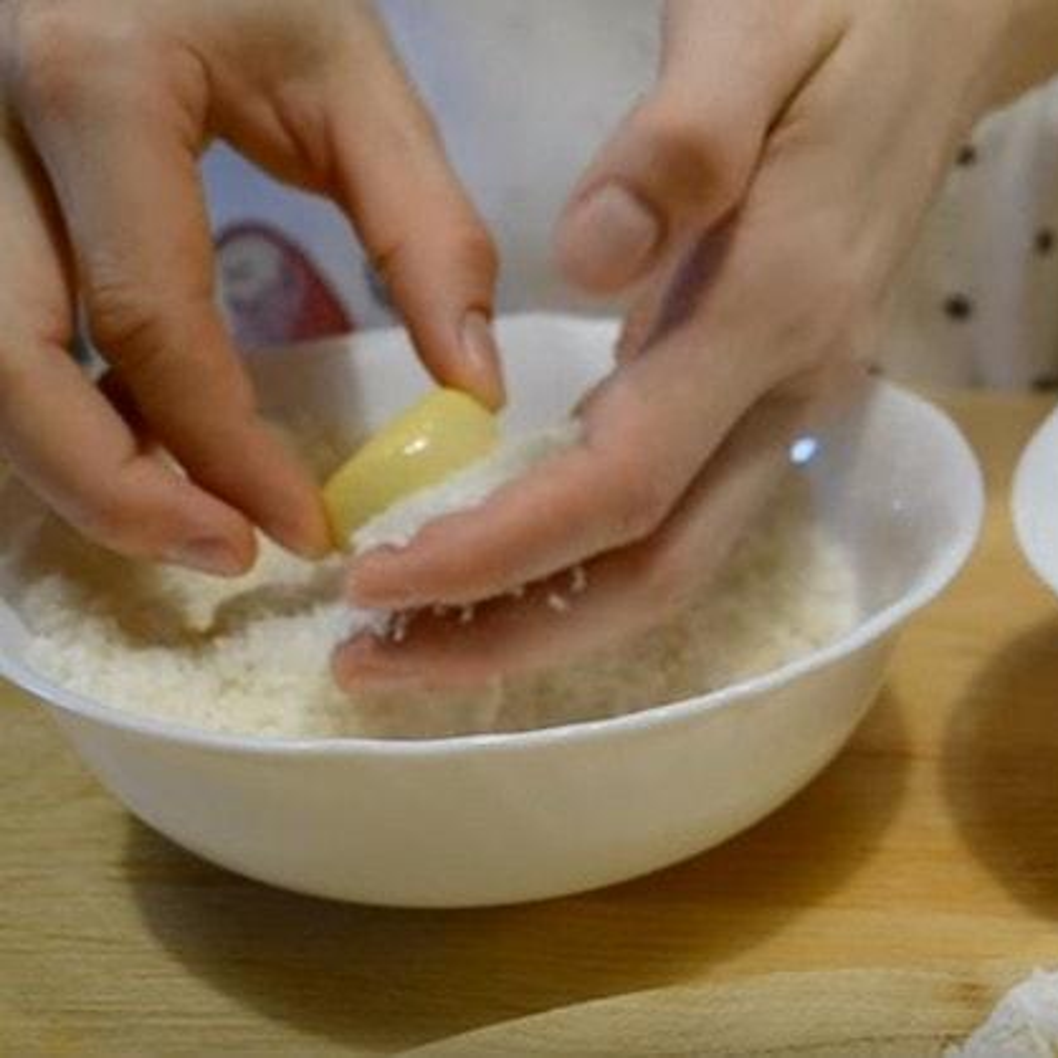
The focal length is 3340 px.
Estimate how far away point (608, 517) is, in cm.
48.9
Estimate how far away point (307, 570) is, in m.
0.556
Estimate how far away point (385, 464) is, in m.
0.532
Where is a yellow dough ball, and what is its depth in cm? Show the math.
Pixel: (408, 459)
Endpoints: (330, 515), (484, 408)
Span in the image = √((484 - 330)² + (515 - 408)²) = 188 px
Physical span ≈ 3.0 cm
Depth = focal length · physical span / span in the image = 3340 · 3.0 / 188 = 53.3 cm
